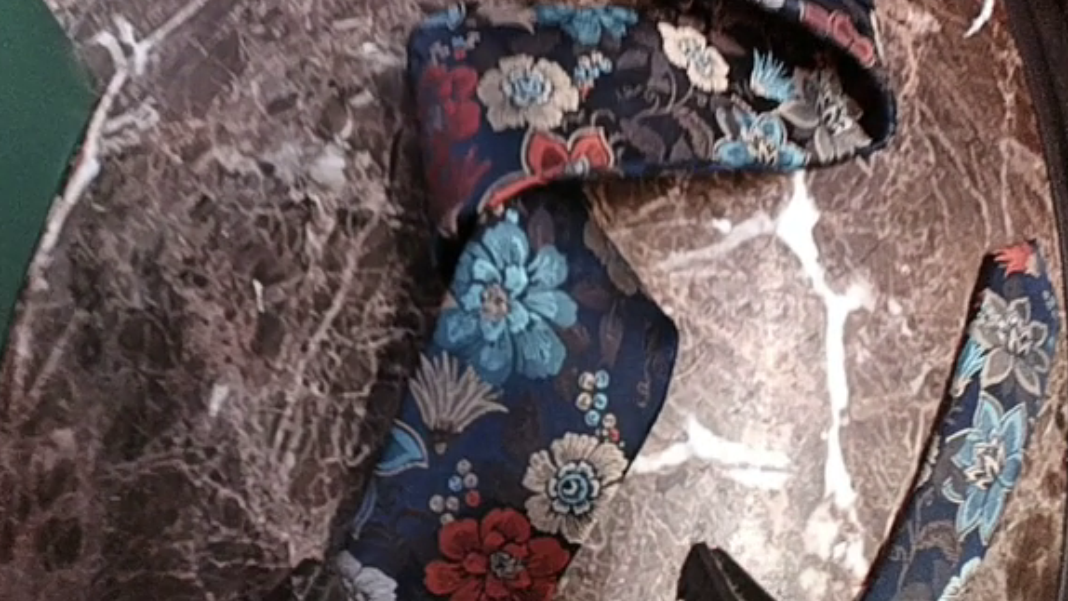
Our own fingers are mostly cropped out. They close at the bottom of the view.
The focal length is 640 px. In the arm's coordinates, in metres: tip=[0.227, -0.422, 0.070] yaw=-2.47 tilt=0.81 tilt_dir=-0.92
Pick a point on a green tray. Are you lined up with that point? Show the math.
Green tray: pixel (4, 88)
Where the gripper would land, going straight down: (511, 569)
Error right in the image ≈ -0.134 m
Error up in the image ≈ 0.106 m
Image right, in the arm's axes = (cos(yaw), sin(yaw)) = (cos(-2.47), sin(-2.47)) = (-0.783, -0.622)
Image up, in the arm's axes = (-sin(yaw), cos(yaw)) = (0.622, -0.783)
Move = error right · image right + error up · image up = -0.134 · (-0.783, -0.622) + 0.106 · (0.622, -0.783) = (0.171, 0.000) m
New position = tip + move = (0.227, -0.422) + (0.171, 0.000) = (0.398, -0.422) m
Length of the move = √(0.171² + 0.000²) = 0.171 m
Lined up (within 0.02 m)? 0.171 ≥ 0.02, so no
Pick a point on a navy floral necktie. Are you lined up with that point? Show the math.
Navy floral necktie: pixel (538, 387)
Where the gripper would land, going straight down: (511, 569)
Error right in the image ≈ 0.006 m
Error up in the image ≈ 0.038 m
Image right, in the arm's axes = (cos(yaw), sin(yaw)) = (cos(-2.47), sin(-2.47)) = (-0.783, -0.622)
Image up, in the arm's axes = (-sin(yaw), cos(yaw)) = (0.622, -0.783)
Move = error right · image right + error up · image up = 0.006 · (-0.783, -0.622) + 0.038 · (0.622, -0.783) = (0.019, -0.033) m
New position = tip + move = (0.227, -0.422) + (0.019, -0.033) = (0.246, -0.455) m
Length of the move = √(0.019² + (-0.033)²) = 0.038 m
Lined up (within 0.02 m)? 0.038 ≥ 0.02, so no
